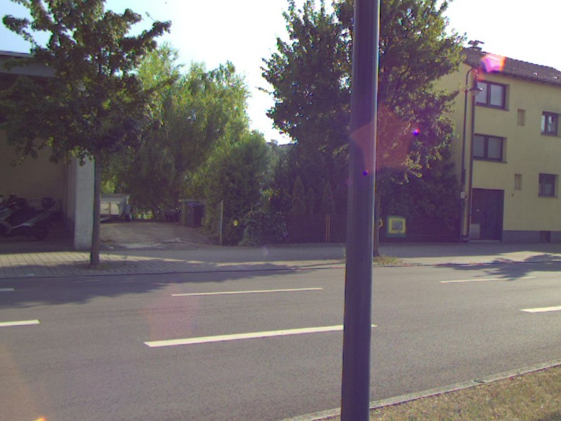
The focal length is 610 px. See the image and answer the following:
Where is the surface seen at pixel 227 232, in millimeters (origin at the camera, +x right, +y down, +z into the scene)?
(-2016, 823, 23326)

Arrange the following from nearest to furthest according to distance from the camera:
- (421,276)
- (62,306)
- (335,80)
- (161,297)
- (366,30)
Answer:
1. (366,30)
2. (62,306)
3. (161,297)
4. (421,276)
5. (335,80)

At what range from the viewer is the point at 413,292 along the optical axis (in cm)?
1073

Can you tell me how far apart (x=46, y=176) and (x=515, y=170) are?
987 inches

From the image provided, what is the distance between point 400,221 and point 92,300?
53.8 ft

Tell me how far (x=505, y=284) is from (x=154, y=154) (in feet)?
60.9

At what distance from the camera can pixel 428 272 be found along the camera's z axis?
13.9m

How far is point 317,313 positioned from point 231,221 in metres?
15.1

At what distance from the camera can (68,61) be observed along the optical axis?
1391cm

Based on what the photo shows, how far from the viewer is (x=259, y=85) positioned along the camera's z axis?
63.7 ft

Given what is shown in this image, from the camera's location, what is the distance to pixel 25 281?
37.0 feet

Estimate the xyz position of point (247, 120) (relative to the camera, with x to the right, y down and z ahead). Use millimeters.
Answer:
(-1585, -4230, 29864)

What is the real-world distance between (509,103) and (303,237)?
11.5 meters

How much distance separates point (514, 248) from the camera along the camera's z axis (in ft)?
72.1

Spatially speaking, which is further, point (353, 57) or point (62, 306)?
point (62, 306)

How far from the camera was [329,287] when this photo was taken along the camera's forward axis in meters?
11.4

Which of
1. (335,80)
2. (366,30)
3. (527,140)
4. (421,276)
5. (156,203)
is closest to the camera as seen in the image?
(366,30)

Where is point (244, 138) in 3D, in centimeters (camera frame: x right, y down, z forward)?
(-149, -293, 2596)

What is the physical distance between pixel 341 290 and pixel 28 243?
34.4 ft

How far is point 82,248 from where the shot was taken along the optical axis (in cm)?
1708

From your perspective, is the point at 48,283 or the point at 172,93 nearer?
the point at 48,283

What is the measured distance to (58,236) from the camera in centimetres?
1990

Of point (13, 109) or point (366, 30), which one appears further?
point (13, 109)
